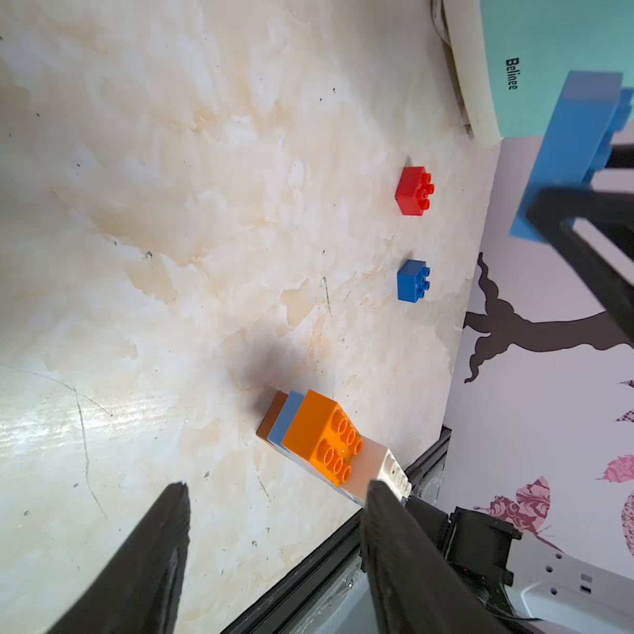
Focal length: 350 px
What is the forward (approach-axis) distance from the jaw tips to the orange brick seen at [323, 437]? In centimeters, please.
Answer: About 6.9 cm along the axis.
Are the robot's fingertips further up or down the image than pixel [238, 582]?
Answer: The robot's fingertips are further up in the image.
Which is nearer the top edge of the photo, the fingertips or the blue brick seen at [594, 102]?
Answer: The blue brick seen at [594, 102] is nearer the top of the photo than the fingertips.
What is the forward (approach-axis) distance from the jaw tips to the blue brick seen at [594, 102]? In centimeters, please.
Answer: About 9.4 cm along the axis.
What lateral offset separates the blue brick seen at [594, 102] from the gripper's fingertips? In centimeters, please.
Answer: It comes to 12.5 cm right.
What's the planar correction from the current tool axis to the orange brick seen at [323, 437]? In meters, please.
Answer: The gripper should go 0.026 m right and 0.048 m down.
